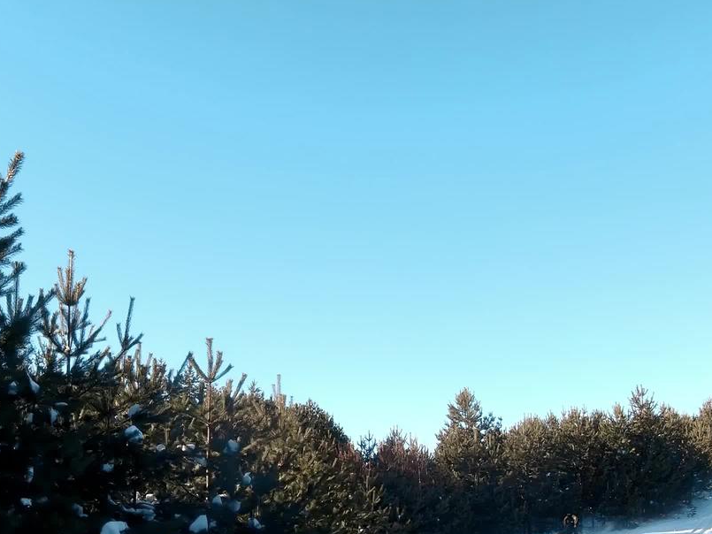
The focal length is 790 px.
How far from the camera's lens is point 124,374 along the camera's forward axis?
35.3ft

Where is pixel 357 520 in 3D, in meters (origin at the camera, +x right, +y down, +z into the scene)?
(-0.01, 5.02, 15.55)

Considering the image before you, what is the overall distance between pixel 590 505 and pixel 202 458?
2950 cm

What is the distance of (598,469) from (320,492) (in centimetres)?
2541

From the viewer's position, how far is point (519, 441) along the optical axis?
37014 mm

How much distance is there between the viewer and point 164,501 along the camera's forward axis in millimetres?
10707

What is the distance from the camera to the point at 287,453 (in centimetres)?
1496

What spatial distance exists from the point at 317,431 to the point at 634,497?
16043 millimetres

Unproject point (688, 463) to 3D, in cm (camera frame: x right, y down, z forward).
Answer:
(1502, 930, 3951)

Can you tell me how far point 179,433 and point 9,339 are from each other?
4.20 meters

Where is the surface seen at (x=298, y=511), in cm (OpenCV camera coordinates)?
(-88, 367, 1166)

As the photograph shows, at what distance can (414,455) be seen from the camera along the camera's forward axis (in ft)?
113

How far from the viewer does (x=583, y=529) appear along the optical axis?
35.4 meters

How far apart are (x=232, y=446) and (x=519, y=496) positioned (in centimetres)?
2684

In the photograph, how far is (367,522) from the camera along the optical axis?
1806 centimetres

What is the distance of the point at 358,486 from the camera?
828 inches

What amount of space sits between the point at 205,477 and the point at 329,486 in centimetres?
417

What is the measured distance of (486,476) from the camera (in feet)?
115
